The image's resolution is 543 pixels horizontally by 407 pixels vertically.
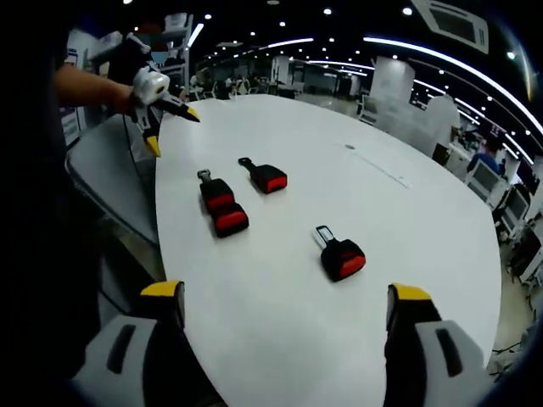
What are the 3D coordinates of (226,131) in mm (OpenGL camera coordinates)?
(-198, 305, -644)

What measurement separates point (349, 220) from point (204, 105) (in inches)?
55.44

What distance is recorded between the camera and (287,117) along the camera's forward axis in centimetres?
86.8

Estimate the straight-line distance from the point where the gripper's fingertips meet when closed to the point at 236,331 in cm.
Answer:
9.6

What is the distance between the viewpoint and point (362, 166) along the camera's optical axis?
1.616 feet

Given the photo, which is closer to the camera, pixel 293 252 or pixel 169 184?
pixel 293 252

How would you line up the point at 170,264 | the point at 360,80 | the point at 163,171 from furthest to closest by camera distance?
1. the point at 360,80
2. the point at 163,171
3. the point at 170,264

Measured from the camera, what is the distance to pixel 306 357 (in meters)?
0.143

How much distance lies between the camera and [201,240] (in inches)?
9.90

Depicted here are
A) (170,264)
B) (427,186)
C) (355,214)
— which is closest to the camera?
(170,264)

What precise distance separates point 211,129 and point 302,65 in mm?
4898

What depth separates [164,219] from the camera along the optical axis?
27.4cm

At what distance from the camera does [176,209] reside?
0.295 m

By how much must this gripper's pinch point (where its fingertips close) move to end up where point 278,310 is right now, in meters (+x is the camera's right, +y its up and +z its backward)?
(-0.002, -0.058, -0.060)

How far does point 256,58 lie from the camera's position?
367.2 centimetres

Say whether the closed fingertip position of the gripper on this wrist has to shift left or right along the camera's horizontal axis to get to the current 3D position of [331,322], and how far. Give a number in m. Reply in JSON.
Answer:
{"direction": "right", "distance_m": 0.060}

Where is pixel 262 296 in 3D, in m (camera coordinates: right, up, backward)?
(-0.017, -0.106, -0.198)

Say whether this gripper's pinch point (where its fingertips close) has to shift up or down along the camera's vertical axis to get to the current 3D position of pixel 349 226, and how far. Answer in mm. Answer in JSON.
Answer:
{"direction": "up", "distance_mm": 29}

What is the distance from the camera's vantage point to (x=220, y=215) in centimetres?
24.8

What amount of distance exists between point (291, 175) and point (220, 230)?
0.226 m

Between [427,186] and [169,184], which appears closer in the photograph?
[169,184]

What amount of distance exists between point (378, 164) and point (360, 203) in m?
0.278

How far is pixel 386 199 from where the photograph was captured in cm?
37.3

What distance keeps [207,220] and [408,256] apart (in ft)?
1.177

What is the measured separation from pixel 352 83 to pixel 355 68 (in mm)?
469

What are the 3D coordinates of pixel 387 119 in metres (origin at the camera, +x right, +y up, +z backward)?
(1.620, 1.298, -2.047)

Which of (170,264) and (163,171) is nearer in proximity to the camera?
(170,264)
